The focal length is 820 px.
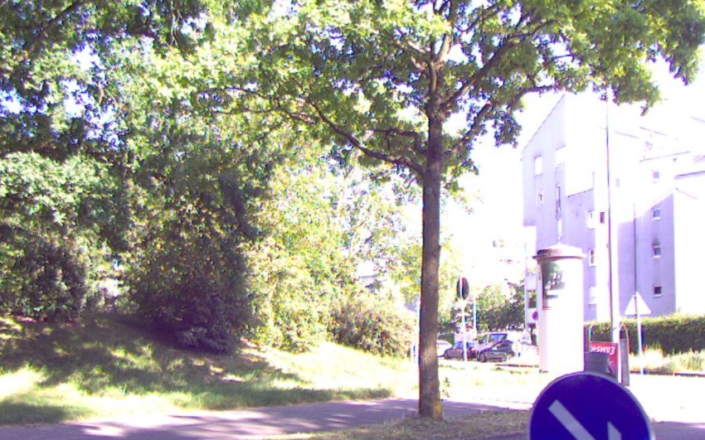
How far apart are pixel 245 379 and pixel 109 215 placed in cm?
627

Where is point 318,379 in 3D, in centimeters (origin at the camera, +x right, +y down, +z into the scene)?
(-91, 397, 2086)

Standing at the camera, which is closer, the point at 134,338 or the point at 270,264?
the point at 134,338

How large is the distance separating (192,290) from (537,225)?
49.8 meters

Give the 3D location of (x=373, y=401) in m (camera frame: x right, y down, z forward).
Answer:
(0.44, 3.78, 17.54)

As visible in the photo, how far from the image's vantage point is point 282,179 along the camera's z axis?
86.7 ft

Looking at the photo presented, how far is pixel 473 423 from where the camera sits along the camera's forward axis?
43.5ft

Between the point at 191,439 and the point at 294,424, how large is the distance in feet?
7.32

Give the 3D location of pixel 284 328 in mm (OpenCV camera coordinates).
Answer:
(-2393, 3589, 27882)

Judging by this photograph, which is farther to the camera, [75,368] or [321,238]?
[321,238]

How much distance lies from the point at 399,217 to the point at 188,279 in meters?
16.7

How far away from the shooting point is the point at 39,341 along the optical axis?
807 inches

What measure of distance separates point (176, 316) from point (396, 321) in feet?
31.2

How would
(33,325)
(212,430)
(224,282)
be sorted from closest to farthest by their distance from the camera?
(212,430), (224,282), (33,325)

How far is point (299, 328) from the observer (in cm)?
2665

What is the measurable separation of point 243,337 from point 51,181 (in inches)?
498

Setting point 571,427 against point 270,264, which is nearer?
point 571,427

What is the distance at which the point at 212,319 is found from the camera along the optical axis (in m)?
23.1

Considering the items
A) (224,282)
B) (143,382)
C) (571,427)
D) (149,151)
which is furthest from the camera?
(224,282)

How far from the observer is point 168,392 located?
16738mm

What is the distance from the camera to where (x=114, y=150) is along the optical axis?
1938cm

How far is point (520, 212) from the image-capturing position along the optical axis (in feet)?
237

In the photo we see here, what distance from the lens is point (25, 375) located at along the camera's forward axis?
58.7 ft
